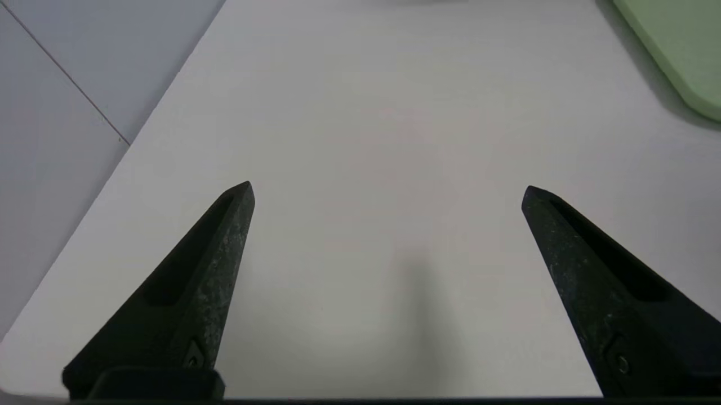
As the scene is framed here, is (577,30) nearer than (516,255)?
No

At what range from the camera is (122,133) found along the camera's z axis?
0.309 meters

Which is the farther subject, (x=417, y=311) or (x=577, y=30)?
(x=577, y=30)

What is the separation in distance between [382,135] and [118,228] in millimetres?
199

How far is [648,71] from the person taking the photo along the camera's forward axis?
10.62 inches

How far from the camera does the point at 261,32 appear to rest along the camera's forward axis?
403mm

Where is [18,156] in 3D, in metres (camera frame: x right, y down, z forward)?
(-0.214, -0.031, 0.226)

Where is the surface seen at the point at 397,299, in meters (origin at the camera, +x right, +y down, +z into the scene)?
(0.020, 0.050, 0.191)

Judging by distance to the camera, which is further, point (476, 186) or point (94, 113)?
point (94, 113)

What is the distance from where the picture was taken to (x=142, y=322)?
6.9cm

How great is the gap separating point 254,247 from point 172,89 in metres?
0.227

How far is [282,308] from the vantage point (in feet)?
0.648

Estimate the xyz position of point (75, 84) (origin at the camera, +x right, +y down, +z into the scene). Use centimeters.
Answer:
(-21.3, -9.0, 26.8)

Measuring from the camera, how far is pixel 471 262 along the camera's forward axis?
0.197m

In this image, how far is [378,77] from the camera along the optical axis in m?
0.316

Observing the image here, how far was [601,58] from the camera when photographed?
286 millimetres

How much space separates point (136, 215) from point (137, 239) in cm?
2.4

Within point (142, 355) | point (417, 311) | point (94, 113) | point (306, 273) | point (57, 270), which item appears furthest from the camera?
point (94, 113)

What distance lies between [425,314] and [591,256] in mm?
107

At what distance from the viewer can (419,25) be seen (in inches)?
14.25

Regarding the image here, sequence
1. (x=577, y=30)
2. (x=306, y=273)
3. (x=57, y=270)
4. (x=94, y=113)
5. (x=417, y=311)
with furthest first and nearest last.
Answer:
(x=577, y=30), (x=94, y=113), (x=57, y=270), (x=306, y=273), (x=417, y=311)

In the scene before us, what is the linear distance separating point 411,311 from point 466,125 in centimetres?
14.5

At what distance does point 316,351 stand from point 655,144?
24.0 cm
